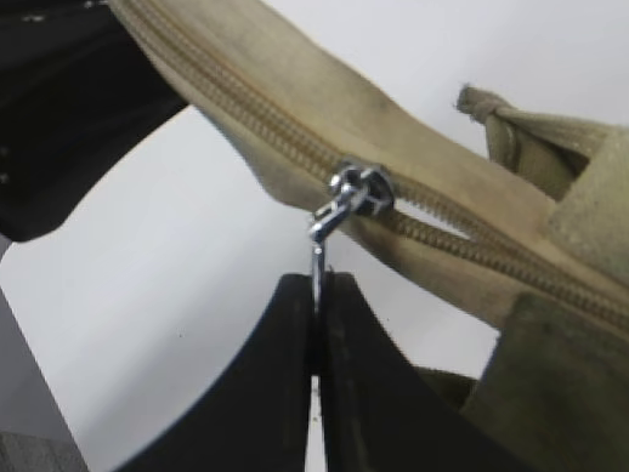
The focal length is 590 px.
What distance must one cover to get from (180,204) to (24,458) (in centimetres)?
109.3

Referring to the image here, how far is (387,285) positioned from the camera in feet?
1.150

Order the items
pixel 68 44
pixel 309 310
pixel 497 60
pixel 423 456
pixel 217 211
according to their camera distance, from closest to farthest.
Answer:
pixel 423 456
pixel 309 310
pixel 68 44
pixel 497 60
pixel 217 211

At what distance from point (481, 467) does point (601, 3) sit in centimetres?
36.6

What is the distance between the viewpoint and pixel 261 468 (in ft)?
0.205

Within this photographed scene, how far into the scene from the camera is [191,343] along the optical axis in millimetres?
406

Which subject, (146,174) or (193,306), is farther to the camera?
(146,174)

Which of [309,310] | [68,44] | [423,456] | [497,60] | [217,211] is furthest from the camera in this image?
[217,211]

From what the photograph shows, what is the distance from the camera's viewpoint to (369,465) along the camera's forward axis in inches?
2.47

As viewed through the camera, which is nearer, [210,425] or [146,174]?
[210,425]

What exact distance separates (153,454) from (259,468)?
1.2cm

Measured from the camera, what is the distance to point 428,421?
2.82 inches

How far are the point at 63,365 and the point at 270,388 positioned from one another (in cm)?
42.3

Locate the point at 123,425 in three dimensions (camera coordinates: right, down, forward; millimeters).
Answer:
(-126, 125, 407)

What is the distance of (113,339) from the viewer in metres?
0.441

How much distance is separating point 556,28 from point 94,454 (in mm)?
403

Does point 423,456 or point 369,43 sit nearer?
point 423,456

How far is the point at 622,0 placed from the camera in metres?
0.344

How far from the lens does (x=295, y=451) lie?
66 mm

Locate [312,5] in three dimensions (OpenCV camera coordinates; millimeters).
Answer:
(-2, -187, 472)

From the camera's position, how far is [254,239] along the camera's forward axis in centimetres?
41.2

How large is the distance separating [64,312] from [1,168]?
375 mm

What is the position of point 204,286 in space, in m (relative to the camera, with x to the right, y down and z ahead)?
(-0.076, 0.035, 0.418)
